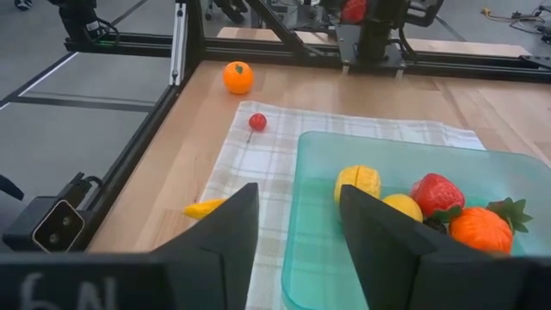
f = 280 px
**If this photo were flipped vertically, top to bottom, would the yellow corn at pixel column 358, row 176 be on the left or right side of the orange fruit at pixel column 238, row 71?**
right

**In a mirror-image copy of this picture, where would the red strawberry at pixel column 436, row 195 be relative to the orange fruit at pixel column 238, row 71: right or left?**
left

**Sweeping left in the camera image, does the gripper travel away from or toward the yellow corn?**
away from

**For the red strawberry at pixel column 436, row 195 to be kept by the crop, which half of the frame should be trimmed off, right or left?**
left

